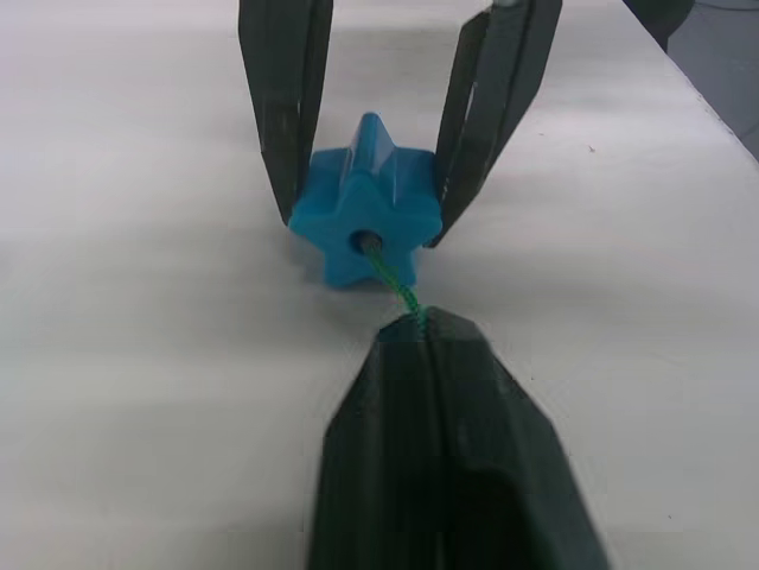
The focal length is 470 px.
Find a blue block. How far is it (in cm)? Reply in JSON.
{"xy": [372, 187], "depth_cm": 9.1}
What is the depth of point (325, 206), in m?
0.10
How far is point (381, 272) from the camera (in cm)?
10.2
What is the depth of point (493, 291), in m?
0.12
